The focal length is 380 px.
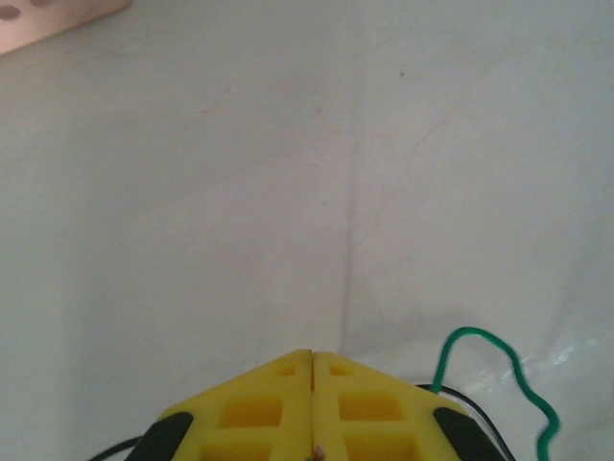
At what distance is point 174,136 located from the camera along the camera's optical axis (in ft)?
0.552

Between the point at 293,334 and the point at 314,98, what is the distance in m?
0.104

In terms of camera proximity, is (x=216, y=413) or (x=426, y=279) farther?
(x=426, y=279)

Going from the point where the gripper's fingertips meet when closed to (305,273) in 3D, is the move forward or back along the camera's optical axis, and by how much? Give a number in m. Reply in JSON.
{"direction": "forward", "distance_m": 0.070}

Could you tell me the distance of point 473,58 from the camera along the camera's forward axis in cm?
16.7

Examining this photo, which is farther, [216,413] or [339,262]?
[339,262]

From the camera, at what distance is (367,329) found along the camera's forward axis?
161mm

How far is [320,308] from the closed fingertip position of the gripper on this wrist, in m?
0.069

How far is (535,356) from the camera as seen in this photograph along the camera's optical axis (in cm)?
15.8

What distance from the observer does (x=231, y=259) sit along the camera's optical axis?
0.540 feet

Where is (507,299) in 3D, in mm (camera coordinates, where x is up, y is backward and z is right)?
(-30, -160, 85)

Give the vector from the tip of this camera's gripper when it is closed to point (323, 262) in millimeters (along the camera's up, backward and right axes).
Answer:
(21, -70, 5)

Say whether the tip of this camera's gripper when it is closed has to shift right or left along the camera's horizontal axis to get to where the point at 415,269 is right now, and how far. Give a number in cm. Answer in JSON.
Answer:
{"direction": "right", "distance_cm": 4.5}

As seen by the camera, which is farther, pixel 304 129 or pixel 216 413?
pixel 304 129

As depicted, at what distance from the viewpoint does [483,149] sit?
0.164 m

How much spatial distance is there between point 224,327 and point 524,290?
12.9 centimetres

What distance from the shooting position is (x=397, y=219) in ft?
0.536

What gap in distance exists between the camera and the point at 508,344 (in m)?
0.159

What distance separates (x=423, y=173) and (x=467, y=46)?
61mm

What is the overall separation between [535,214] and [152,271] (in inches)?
6.65

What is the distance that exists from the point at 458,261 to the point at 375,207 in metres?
0.042

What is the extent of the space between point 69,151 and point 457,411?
7.20 inches

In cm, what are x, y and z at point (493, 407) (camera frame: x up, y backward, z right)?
(-7.5, -15.8, 7.9)

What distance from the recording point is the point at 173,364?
16.3cm

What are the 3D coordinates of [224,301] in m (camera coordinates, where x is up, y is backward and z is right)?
(-0.031, -0.163, -0.036)
